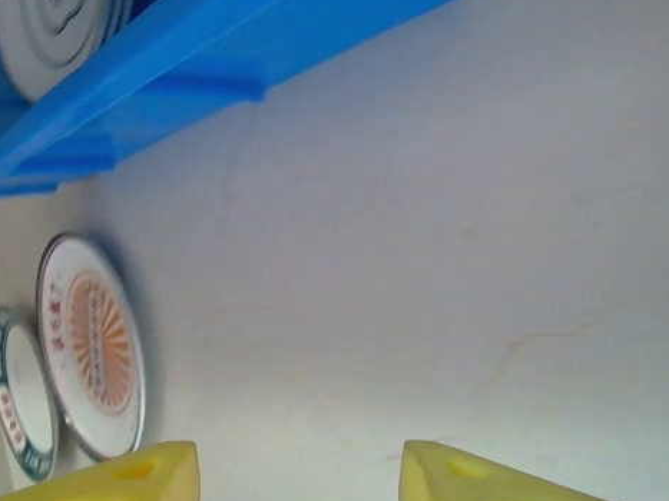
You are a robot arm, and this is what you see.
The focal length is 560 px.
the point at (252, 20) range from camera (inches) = 6.6
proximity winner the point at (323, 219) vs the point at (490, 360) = point at (490, 360)
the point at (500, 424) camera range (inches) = 8.0
